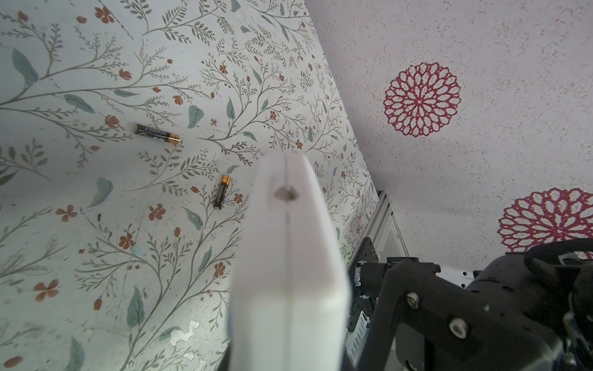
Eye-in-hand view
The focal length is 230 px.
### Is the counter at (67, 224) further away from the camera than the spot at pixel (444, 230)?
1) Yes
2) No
2

